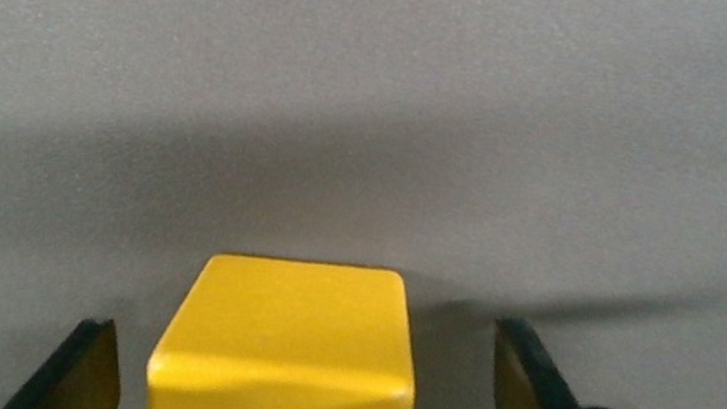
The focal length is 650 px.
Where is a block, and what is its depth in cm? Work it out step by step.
Location: (281, 368)
Edges: (148, 383), (413, 383)
Span in pixels = 413 - 148 = 265 px
True span ≈ 4.7 cm
Depth = focal length × true span / span in pixels = 650 × 4.7 / 265 = 11.5 cm
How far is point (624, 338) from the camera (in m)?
0.163
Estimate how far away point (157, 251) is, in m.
0.164
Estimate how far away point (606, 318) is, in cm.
16.2
